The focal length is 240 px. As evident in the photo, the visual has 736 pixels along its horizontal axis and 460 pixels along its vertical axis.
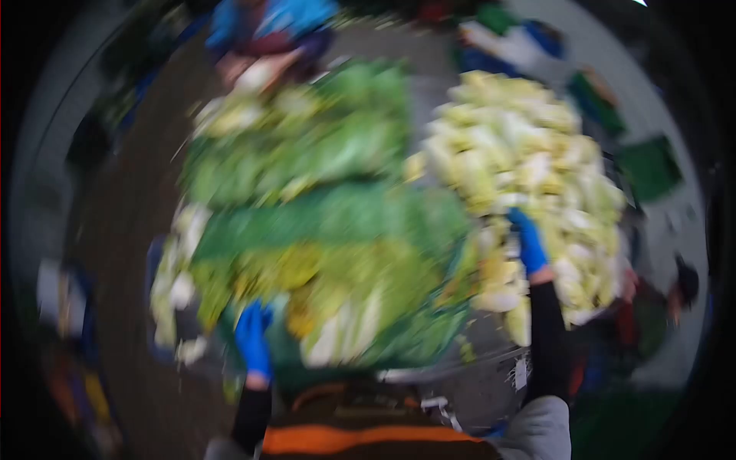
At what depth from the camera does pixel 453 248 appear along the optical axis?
526 millimetres

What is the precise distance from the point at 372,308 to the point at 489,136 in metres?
0.632

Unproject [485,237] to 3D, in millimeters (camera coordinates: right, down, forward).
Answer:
(365, 46, 657)

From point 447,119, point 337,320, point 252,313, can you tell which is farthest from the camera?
point 447,119

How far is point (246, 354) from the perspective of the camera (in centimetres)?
35.0

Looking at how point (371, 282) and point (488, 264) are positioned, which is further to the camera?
point (488, 264)

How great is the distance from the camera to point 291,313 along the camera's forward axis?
0.513 m

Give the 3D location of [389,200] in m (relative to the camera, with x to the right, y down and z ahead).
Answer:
(0.054, -0.052, 0.559)

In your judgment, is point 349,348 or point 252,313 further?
point 349,348

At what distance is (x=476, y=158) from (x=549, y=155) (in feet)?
0.929

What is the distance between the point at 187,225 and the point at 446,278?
0.779 m

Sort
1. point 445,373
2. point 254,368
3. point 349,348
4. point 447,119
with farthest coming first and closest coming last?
1. point 447,119
2. point 445,373
3. point 349,348
4. point 254,368

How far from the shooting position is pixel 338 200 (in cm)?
55.4

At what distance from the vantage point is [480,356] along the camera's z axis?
0.606 m

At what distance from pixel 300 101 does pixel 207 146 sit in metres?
0.361

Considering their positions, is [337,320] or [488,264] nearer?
[337,320]

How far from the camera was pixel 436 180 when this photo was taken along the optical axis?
70.4cm

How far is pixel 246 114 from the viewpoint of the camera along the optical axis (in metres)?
0.698

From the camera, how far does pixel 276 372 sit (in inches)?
19.56

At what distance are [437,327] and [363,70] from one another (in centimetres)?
81.6

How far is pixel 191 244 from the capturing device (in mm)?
587

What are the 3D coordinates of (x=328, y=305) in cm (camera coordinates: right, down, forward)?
(-8.7, 19.1, 51.8)

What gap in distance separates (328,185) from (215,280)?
37.8cm
